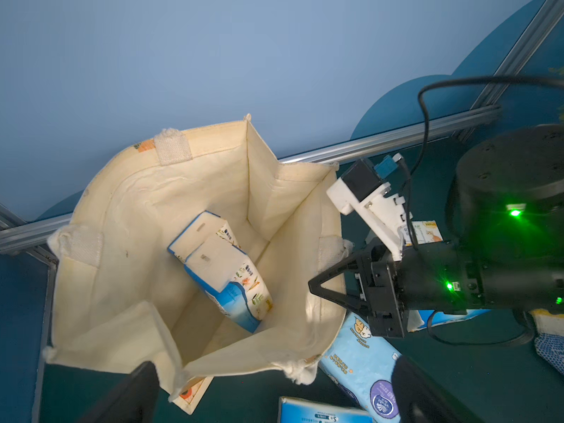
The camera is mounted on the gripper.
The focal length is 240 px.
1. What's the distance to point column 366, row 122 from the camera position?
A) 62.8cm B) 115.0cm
A) 62.8cm
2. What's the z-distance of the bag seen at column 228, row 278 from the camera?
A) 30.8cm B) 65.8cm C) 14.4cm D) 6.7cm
A) 30.8cm
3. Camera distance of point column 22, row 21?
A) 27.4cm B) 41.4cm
A) 27.4cm
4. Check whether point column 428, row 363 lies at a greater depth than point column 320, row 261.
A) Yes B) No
A) Yes
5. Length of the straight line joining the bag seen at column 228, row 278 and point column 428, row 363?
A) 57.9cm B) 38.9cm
B) 38.9cm
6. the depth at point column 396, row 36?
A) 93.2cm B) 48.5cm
B) 48.5cm
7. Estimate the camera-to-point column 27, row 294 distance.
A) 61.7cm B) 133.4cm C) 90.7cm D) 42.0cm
D) 42.0cm
